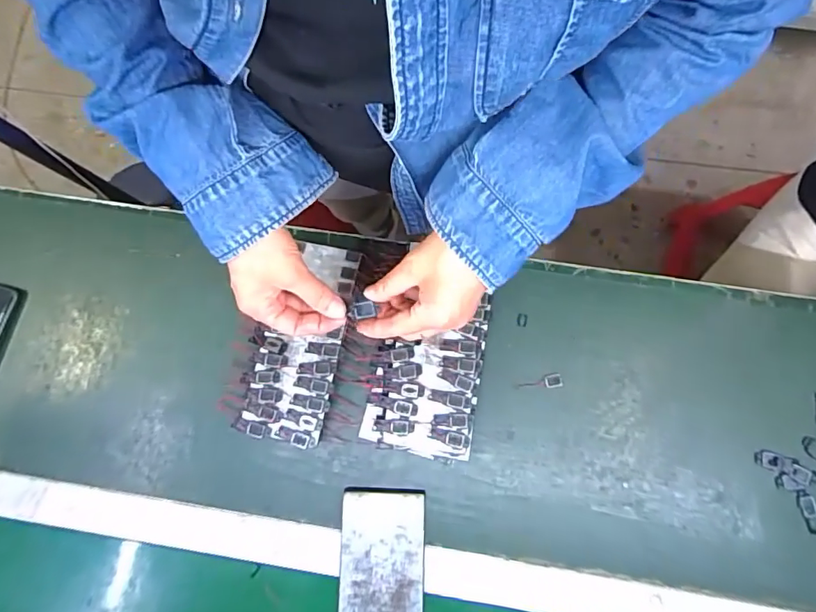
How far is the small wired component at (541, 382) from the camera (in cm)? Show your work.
Edge pixels: (516, 384), (563, 380)
Actual size ~ 5.0 cm
Size in the image = sqrt((563 - 516)**2 + (384 - 380)**2) = 47 px
Focal length ~ 500 px
Depth = focal length * actual size / size in the image = 500 * 5.0 / 47 = 53.2 cm
